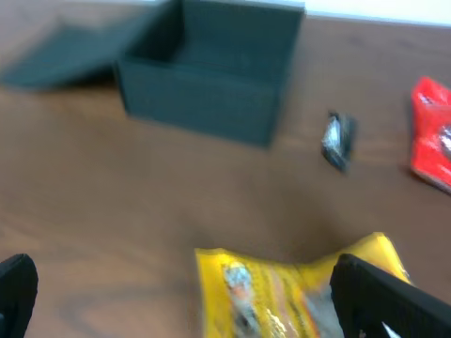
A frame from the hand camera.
Horizontal move in the image needed to bring the dark container at (209, 81) to the red packet at (449, 144): right.
If the robot picked up the yellow packet at (267, 297), it would carry it to the red packet at (449, 144) by moving it to the right in the frame.
The answer for where the dark container at (209, 81) is vertically in the image relative to the yellow packet at (267, 297) is up.
Considering only the image's vertical axis, the way the red packet at (449, 144) lies from the yellow packet at (267, 297) is up.
